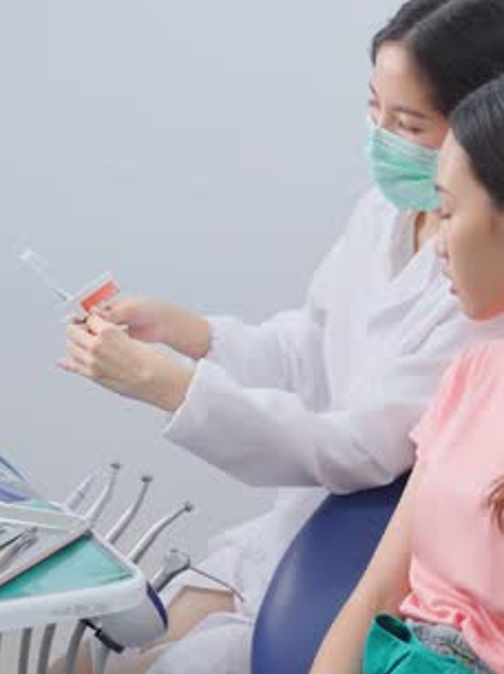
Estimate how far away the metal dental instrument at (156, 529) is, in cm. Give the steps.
Edges: (129, 560), (188, 501)
Actual span ≈ 10.5 cm
Span in pixels = √((188 - 129)² + (560 - 501)²) = 83 px
Focal length ≈ 1310 px
Depth = focal length · actual span / span in pixels = 1310 · 10.5 / 83 = 165.7 cm
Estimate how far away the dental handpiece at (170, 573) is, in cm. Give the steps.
Edges: (151, 587), (188, 554)
Actual span ≈ 5.7 cm
Span in pixels = √((188 - 151)² + (587 - 554)²) = 50 px
Depth = focal length · actual span / span in pixels = 1310 · 5.7 / 50 = 149.3 cm
